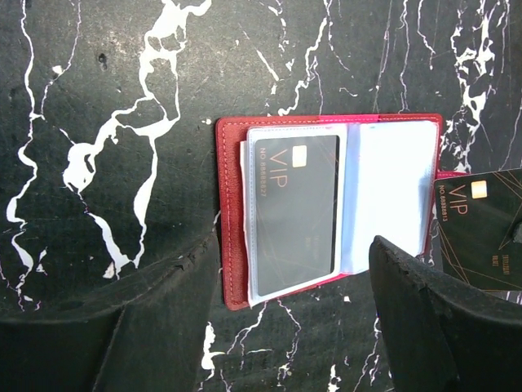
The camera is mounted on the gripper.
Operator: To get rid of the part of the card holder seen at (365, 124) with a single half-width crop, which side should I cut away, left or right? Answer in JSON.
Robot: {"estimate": "right"}
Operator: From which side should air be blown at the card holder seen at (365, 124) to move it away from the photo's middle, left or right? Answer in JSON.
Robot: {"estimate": "left"}
